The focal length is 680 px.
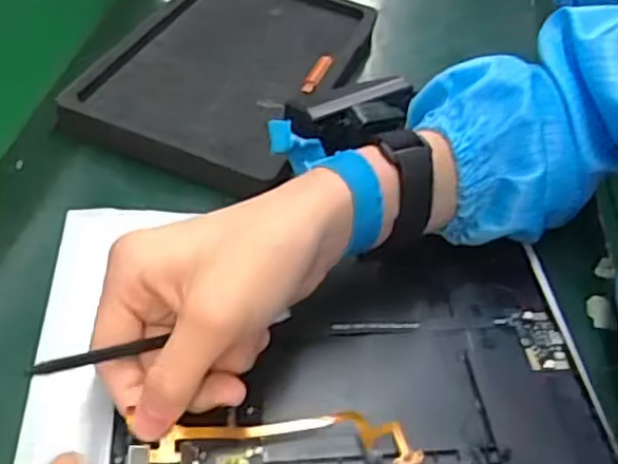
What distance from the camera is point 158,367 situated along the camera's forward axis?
0.939ft

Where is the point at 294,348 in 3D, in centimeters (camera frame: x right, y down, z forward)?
(-0.8, 6.2, 36.5)

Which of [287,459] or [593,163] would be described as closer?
[287,459]

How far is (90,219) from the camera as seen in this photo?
0.406 meters

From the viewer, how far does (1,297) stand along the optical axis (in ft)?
1.160

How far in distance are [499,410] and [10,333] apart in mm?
249

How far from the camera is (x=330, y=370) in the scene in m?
0.356

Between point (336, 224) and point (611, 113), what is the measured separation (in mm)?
166

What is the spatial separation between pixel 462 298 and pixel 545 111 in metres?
0.115

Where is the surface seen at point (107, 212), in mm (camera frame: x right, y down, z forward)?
(-121, -12, 406)

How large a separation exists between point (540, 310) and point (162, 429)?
0.219m

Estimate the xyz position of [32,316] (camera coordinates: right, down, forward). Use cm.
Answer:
(-14.3, 4.4, 35.2)

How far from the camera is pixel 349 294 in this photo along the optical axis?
403 millimetres

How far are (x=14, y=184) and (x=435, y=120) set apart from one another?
0.255 meters

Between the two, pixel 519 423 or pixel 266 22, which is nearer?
pixel 519 423

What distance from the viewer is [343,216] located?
32.0 cm

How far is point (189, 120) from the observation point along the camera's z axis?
0.453 m

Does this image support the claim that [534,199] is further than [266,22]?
No

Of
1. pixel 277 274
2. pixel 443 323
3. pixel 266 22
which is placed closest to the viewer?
pixel 277 274

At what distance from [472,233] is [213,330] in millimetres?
174

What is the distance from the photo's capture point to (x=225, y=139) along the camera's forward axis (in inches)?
17.53

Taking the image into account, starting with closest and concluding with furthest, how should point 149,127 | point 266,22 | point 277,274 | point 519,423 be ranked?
point 277,274 → point 519,423 → point 149,127 → point 266,22

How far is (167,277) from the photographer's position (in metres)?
0.294
